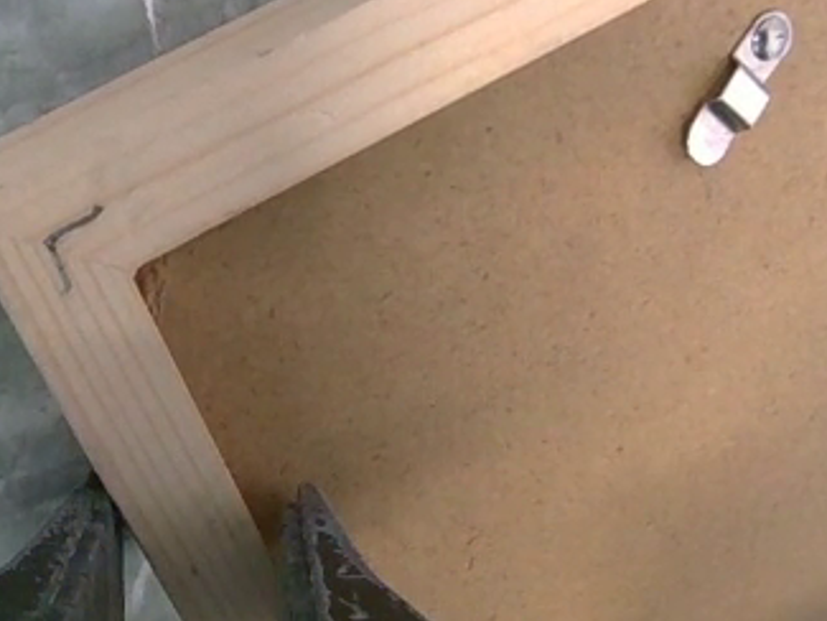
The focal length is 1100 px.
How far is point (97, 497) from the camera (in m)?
0.134
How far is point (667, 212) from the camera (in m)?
0.153
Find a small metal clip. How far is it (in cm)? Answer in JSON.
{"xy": [731, 110], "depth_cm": 14.9}
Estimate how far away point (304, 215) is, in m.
0.135
